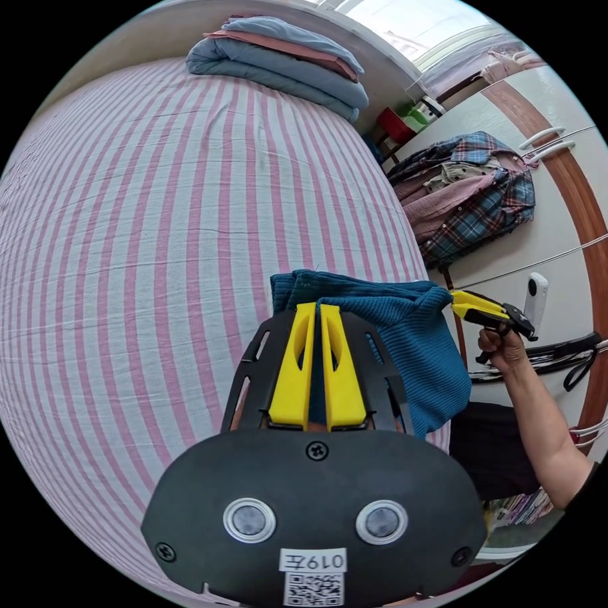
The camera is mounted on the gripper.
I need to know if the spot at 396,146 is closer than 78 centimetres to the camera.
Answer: no
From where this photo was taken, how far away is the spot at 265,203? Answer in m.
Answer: 0.257 metres
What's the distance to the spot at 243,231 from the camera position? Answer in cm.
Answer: 23.4 centimetres
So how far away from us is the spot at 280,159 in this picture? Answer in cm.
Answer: 28.6 centimetres
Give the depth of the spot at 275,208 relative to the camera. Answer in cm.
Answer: 26.3 centimetres
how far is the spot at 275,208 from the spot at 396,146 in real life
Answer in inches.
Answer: 56.5 inches
